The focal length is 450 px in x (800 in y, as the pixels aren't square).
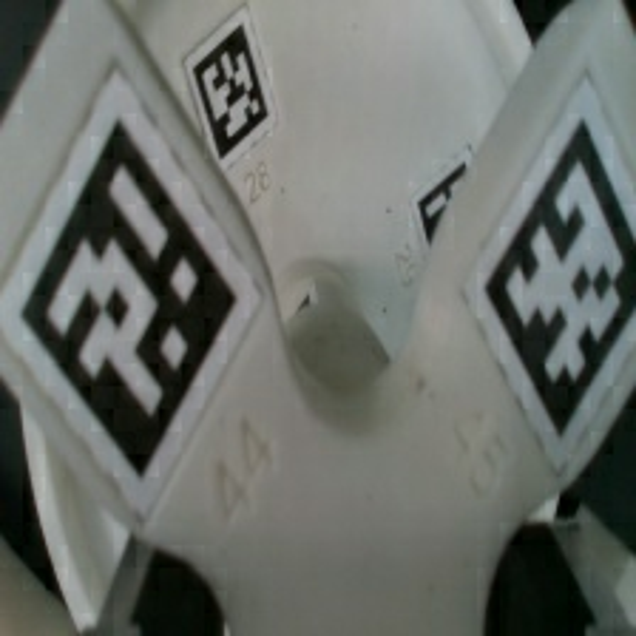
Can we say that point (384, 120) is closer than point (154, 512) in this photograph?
No

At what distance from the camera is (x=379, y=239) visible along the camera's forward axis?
0.162 m

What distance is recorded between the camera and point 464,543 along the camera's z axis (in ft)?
0.240

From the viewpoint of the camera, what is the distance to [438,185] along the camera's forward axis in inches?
6.35

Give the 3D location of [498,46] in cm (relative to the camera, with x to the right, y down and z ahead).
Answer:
(6.2, -5.3, 16.0)

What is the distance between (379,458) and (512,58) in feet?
0.409

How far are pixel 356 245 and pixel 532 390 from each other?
0.322 feet

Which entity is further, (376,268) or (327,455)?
(376,268)

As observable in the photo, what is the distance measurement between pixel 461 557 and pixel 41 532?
166mm

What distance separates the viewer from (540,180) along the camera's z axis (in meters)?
0.061

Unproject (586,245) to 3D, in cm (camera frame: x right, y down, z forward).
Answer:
(3.7, -0.5, 6.4)

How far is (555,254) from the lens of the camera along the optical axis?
6.3 centimetres

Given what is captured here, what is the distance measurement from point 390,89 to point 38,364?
12.8 cm

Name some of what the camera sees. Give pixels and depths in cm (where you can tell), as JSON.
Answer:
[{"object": "black-and-white square tag", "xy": [129, 262], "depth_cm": 5.7}, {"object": "small raised hub", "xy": [336, 336]}]

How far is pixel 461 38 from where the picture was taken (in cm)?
15.8

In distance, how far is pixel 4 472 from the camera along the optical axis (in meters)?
0.171

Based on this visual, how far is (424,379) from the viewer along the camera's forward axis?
6.7 centimetres

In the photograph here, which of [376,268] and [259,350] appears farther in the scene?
[376,268]
